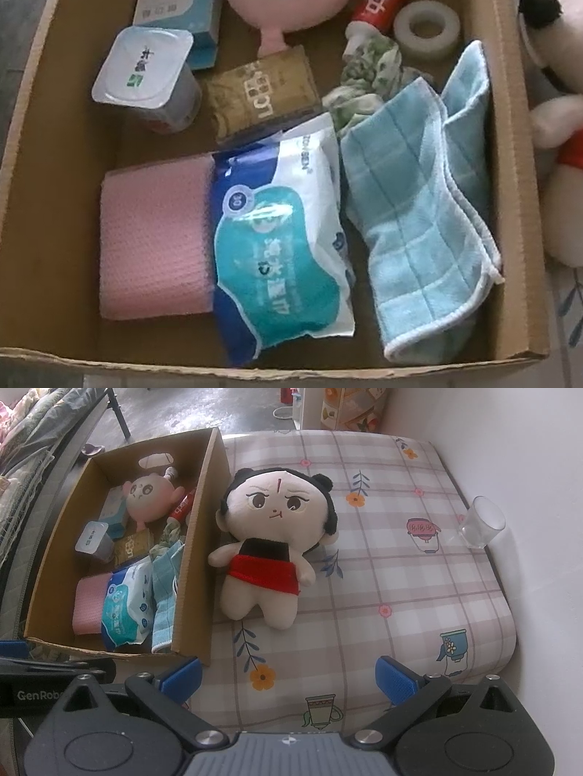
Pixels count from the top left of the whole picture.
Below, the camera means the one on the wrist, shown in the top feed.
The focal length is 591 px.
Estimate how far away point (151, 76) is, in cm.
34.1
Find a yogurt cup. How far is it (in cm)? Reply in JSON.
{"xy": [145, 73], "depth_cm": 34.2}
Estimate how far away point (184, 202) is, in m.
0.349
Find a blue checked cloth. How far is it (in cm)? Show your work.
Pixel: (424, 206)
Opposite edges: (413, 81), (432, 363)
Size in pixels = sqrt((432 - 413)^2 + (363 - 81)^2) = 283 px
Real size ≈ 16.3 cm
Distance = focal length * real size / size in pixels = 591 * 16.3 / 283 = 34.0 cm
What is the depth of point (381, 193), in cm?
34.3
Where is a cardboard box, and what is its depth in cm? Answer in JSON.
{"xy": [514, 128], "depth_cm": 25.9}
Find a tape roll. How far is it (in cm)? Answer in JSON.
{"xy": [429, 27], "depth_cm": 39.3}
